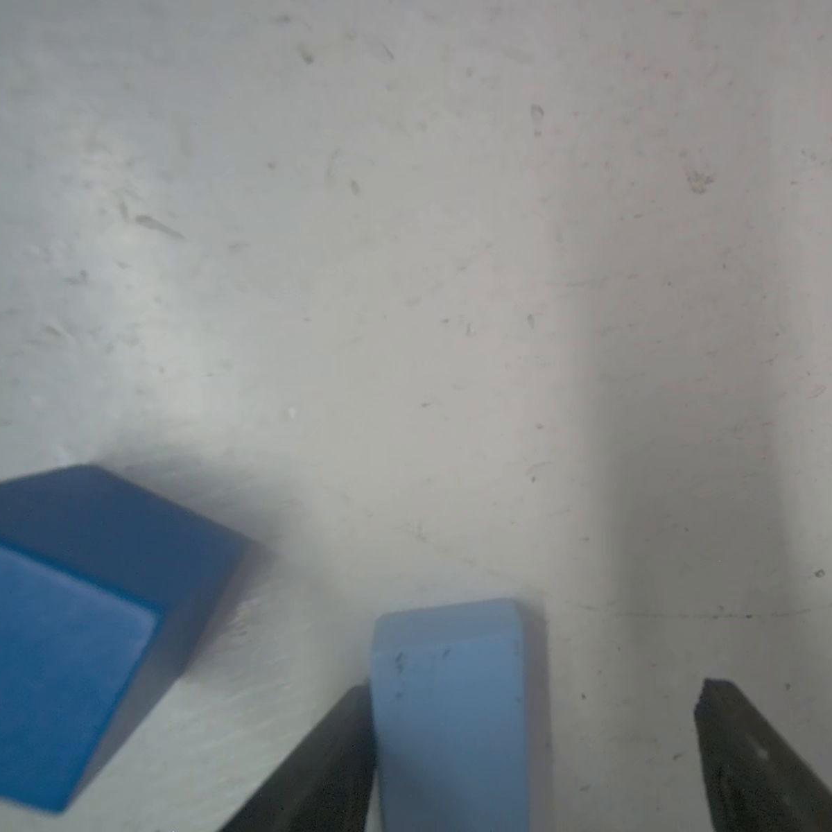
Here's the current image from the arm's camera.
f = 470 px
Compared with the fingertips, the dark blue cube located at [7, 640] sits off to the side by 6.2 centimetres to the left.
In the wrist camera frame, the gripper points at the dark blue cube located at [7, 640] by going up.
